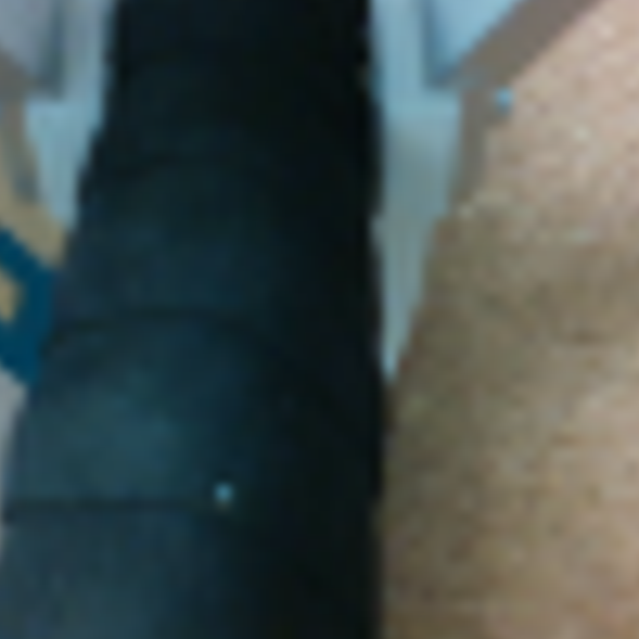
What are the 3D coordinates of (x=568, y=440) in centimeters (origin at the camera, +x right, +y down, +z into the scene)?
(5.3, 2.6, 28.8)

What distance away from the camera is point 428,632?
0.913 ft

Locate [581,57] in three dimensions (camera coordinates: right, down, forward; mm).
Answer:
(69, -70, 359)

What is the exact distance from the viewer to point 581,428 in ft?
0.94

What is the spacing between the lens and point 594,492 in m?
0.28

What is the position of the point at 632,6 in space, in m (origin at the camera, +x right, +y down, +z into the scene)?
(0.083, -0.083, 0.361)

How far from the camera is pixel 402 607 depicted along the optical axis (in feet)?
0.94

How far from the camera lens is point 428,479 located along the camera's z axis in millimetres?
302

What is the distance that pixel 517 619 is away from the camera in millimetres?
269

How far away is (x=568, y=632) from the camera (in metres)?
0.26

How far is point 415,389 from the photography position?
1.049 ft

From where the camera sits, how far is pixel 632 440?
0.917 ft
